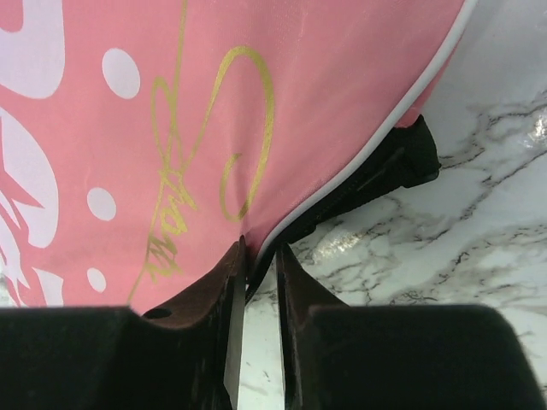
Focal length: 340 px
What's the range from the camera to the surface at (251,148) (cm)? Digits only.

13.3

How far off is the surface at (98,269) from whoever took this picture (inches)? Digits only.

7.9

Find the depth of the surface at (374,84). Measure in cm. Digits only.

10.9

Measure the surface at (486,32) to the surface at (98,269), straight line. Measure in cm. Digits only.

21.8

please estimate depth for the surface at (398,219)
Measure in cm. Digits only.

13.7

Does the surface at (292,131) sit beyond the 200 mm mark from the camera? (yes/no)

No.

